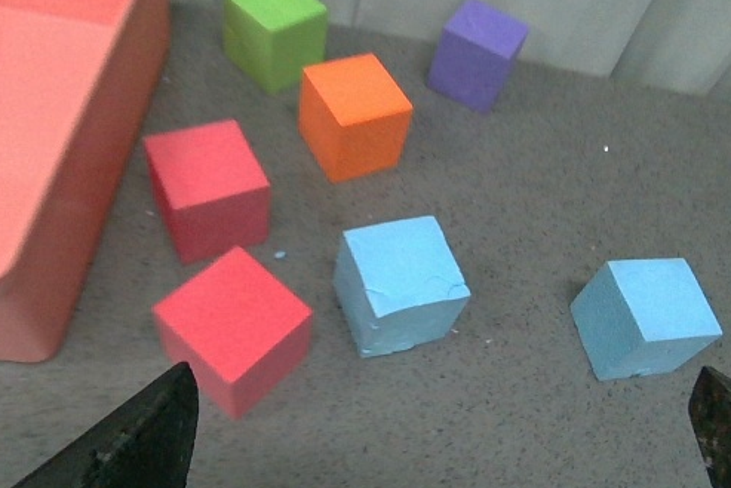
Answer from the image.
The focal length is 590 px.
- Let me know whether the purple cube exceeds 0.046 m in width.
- Yep
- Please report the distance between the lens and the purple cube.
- 0.489 m
